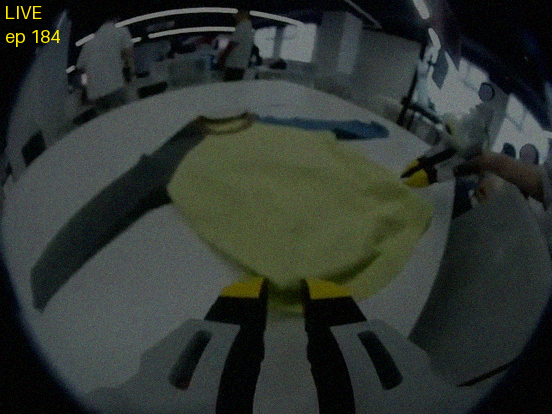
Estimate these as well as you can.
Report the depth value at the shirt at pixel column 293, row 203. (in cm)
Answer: The shirt at pixel column 293, row 203 sits about 20.2 centimetres away.
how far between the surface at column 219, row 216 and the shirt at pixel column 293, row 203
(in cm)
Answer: Best guess: 8.0 centimetres.
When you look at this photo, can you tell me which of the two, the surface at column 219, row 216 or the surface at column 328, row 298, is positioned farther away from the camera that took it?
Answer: The surface at column 219, row 216 is further.
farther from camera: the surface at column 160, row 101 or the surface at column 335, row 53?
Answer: The surface at column 335, row 53 is farther.
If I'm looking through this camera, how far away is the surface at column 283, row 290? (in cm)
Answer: I'd say 12.5 centimetres.
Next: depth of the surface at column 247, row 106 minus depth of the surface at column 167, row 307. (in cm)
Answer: The surface at column 247, row 106 is 38.6 centimetres farther back.
